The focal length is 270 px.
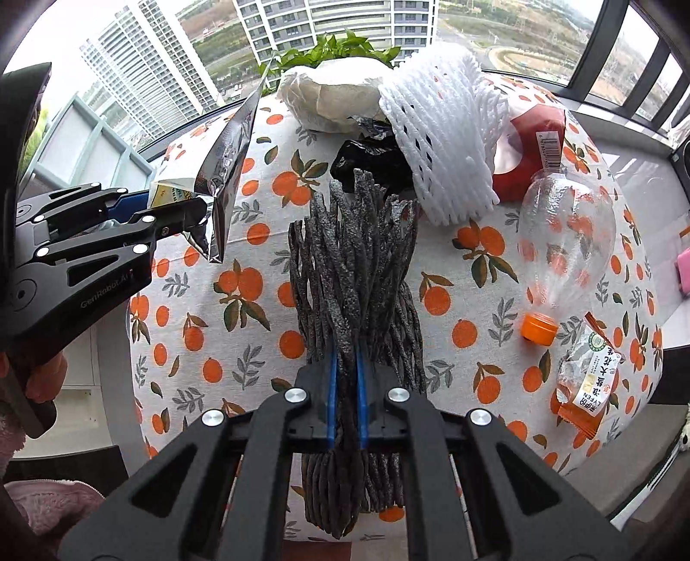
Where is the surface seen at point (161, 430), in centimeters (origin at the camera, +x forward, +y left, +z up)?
(17.9, 17.8, -14.7)

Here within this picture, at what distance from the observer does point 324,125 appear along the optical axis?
0.705 ft

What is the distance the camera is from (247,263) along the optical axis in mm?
210

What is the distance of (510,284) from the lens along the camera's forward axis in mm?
183

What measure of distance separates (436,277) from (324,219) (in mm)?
108

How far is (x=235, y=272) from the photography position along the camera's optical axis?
20.9 centimetres

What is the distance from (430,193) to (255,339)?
16.9cm

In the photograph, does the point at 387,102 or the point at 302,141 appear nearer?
the point at 387,102

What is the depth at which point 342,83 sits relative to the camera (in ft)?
0.575

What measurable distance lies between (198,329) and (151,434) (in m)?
0.137

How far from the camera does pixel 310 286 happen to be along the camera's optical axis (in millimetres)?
130

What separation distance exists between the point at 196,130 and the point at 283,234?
258 millimetres

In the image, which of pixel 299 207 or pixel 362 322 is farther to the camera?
pixel 299 207

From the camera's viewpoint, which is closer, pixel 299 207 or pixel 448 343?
pixel 448 343

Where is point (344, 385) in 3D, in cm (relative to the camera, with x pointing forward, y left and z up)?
(10.5, 0.0, -4.5)

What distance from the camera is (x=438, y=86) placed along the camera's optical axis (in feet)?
0.482

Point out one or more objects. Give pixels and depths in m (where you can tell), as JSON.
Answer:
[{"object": "crumpled black bag", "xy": [371, 160], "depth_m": 0.175}, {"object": "white foam net", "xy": [440, 130]}, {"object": "dark grey foam net", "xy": [354, 276]}, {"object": "white paper wrapper", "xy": [332, 99], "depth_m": 0.185}, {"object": "clear bottle", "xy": [565, 233]}, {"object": "orange snack wrapper", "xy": [587, 384]}]

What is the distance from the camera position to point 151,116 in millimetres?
946
